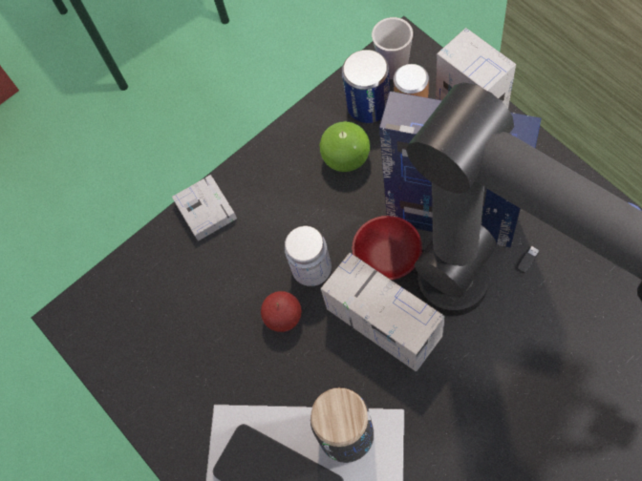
1. Depth of the jar seen at (308, 256) from the viewer? A rough figure will do. Write numbers in words.
one hundred twenty-three centimetres
2. distance from camera to the cup seen at (392, 39)? A rough figure will do. Write numbers in words.
one hundred forty-four centimetres
3. checking depth order, point (402, 229) or point (528, 131) nearer the camera?
point (528, 131)
4. quick q: point (91, 156) under 380 centimetres from the cam? True or false?
true
5. How far does the camera sit from the plug seen at (527, 260)? A rough figure will do. Write numbers in words.
one hundred thirty centimetres
